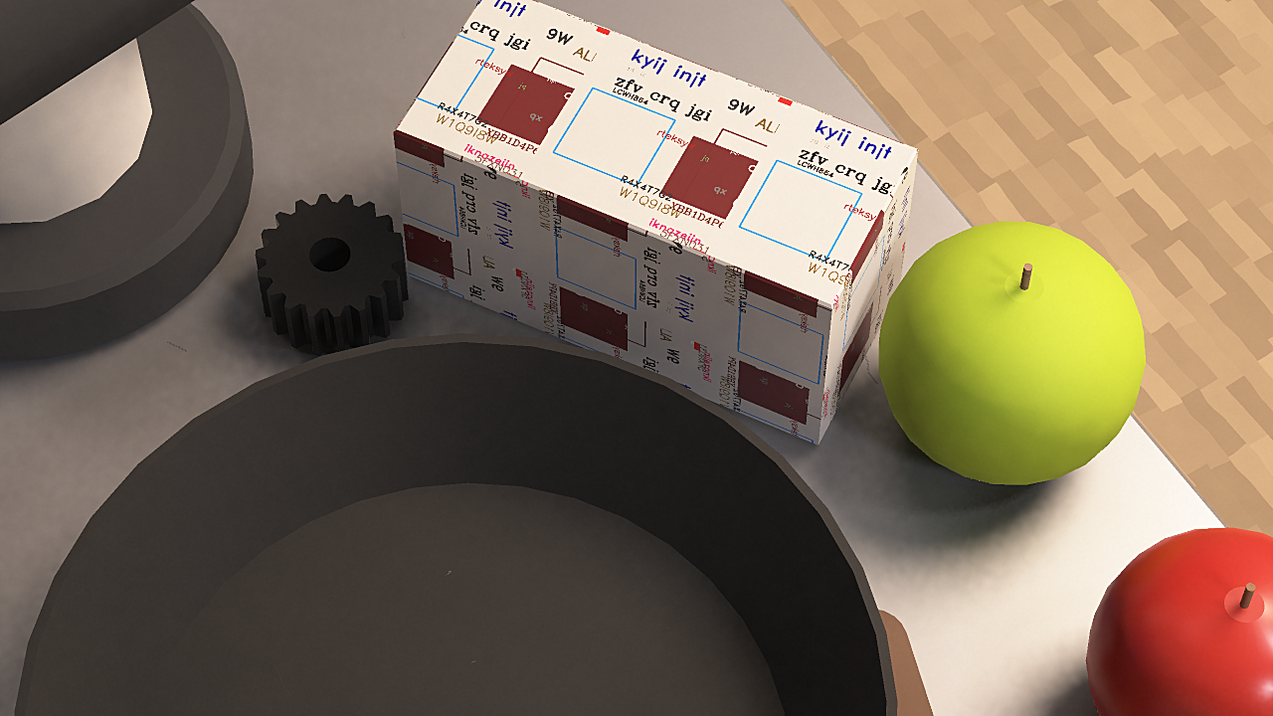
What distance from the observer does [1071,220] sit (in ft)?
6.604

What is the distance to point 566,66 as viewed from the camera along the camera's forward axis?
921mm

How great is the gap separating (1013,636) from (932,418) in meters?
0.070

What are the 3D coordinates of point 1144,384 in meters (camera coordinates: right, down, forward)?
(0.318, 0.017, 1.947)

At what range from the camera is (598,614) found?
90.5cm

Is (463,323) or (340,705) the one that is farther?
(463,323)

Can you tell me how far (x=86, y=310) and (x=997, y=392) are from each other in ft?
0.905

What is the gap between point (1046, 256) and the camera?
2.934ft

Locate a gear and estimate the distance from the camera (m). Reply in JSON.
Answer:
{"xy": [332, 274], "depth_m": 0.948}

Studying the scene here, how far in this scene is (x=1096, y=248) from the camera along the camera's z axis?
6.567 feet

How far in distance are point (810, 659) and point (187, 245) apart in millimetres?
231

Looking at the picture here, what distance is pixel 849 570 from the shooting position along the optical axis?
868 mm

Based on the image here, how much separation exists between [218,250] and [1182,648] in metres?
0.327

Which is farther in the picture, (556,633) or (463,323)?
(463,323)

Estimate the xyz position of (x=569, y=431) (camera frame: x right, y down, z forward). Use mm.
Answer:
(-20, 22, 916)

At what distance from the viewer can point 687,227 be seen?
2.921 feet

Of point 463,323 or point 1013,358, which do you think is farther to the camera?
point 463,323

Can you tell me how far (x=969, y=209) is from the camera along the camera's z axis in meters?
2.017
